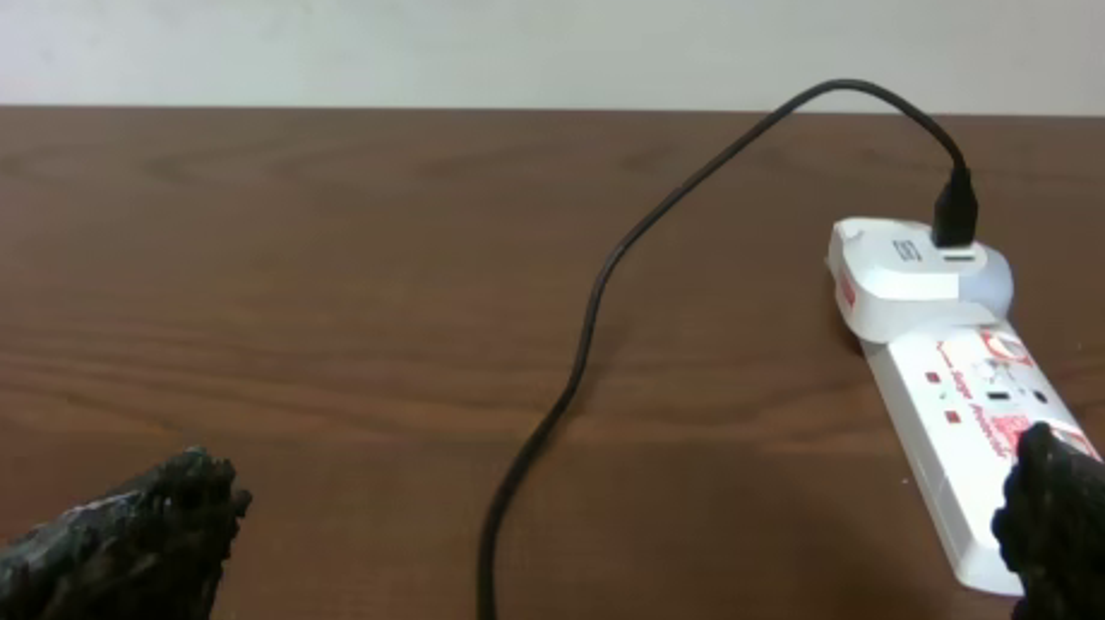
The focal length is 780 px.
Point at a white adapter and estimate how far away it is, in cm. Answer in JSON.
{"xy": [923, 294], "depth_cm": 31.2}
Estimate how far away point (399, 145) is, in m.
0.567
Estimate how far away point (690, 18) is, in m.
0.585
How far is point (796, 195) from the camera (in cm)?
49.0
